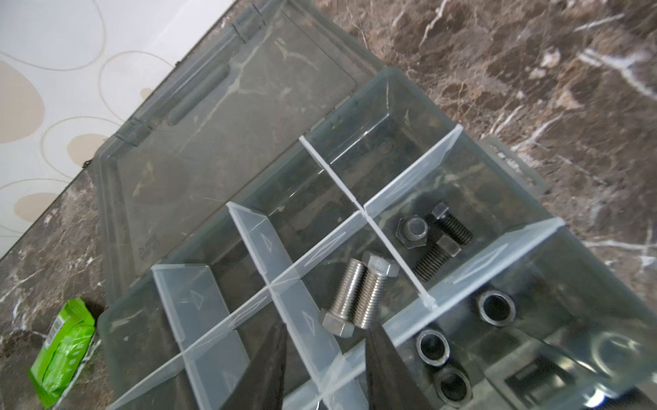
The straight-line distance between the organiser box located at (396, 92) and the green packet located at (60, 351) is 390 mm.
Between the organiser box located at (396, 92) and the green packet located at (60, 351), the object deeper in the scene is the green packet.
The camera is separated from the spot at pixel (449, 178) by 180 mm.
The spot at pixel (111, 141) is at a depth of 288 mm.
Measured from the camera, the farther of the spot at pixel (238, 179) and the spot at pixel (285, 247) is the spot at pixel (238, 179).
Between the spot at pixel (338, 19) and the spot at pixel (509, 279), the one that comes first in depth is the spot at pixel (509, 279).
